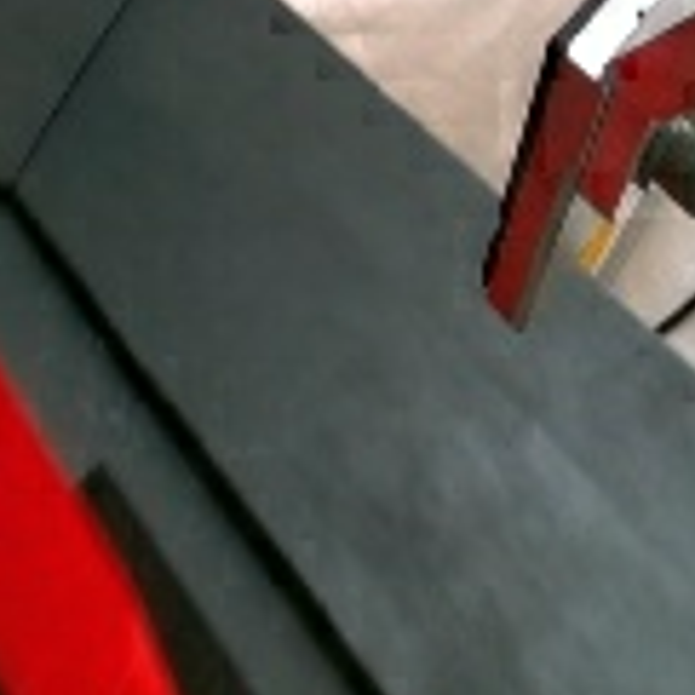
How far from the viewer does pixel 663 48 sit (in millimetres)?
101

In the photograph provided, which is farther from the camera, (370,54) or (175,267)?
(370,54)

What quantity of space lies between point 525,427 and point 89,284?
20.7 cm

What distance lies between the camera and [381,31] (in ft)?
1.99

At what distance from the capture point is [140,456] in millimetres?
366

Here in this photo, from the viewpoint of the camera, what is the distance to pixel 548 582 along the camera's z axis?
0.37 metres

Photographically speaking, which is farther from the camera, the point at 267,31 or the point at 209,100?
the point at 267,31

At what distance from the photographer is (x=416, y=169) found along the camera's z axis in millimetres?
482

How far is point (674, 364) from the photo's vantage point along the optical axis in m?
0.44

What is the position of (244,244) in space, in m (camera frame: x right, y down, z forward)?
(-0.052, -0.039, 0.443)

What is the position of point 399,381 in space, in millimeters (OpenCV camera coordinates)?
(22, 11, 413)

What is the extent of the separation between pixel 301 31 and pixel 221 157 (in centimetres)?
9.6

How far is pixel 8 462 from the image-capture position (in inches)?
5.35

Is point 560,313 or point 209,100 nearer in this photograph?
point 560,313

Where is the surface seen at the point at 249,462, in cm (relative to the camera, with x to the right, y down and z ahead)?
(-4.2, 3.6, 38.4)

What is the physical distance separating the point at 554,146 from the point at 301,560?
10.47 inches

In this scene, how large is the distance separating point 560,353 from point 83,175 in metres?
0.25

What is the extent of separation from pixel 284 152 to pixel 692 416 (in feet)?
0.72

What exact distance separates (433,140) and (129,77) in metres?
0.17

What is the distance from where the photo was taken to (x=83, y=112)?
479 millimetres

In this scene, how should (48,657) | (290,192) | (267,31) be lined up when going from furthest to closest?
(267,31)
(290,192)
(48,657)

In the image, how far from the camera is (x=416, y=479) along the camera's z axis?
0.39 meters

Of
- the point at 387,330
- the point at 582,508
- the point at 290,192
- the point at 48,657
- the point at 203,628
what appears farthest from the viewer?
the point at 290,192
